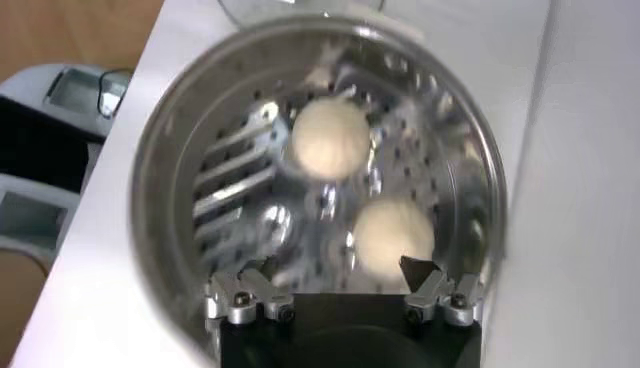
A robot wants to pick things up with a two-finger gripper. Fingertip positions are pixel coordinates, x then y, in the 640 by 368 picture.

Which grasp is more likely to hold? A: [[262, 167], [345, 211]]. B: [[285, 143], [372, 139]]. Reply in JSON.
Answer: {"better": "B", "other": "misses"}

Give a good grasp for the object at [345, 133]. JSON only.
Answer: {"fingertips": [[288, 119], [369, 162]]}

